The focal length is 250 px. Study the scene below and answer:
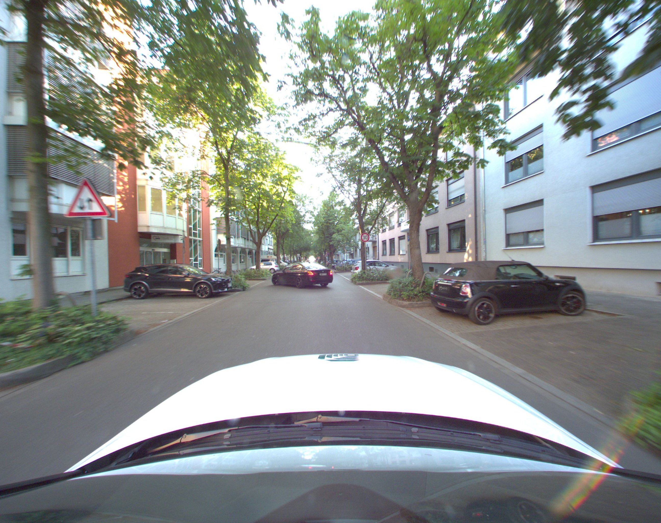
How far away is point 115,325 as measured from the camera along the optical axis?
4.99 metres

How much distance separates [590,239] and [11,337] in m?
14.5

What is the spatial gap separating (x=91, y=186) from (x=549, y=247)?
14183 millimetres

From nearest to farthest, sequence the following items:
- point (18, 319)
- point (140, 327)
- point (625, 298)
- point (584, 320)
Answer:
point (18, 319) < point (584, 320) < point (140, 327) < point (625, 298)

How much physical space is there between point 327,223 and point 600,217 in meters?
33.5

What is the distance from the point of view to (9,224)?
335 inches

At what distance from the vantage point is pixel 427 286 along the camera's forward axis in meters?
8.58

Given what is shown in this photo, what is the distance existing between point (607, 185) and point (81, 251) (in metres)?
20.7

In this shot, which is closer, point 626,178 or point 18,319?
point 18,319

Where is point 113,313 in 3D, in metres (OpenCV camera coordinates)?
(-4.53, 1.08, 5.06)

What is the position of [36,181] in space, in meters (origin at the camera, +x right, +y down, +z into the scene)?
(-5.14, -1.34, 4.26)

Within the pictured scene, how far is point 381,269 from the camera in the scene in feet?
61.4

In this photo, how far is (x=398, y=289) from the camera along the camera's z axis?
28.2 ft

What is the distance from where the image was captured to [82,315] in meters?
4.79

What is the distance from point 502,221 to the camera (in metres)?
12.2

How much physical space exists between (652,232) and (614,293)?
1.98 metres

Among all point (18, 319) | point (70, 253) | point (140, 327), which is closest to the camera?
point (18, 319)

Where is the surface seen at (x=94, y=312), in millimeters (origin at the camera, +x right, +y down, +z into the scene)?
(-4923, 1051, 5054)

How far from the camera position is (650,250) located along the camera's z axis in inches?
272

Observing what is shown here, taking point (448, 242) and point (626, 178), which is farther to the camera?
point (448, 242)

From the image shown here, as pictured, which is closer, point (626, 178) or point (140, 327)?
point (140, 327)

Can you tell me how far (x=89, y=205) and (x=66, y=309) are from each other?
77.4 inches

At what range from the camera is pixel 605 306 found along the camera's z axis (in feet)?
20.7
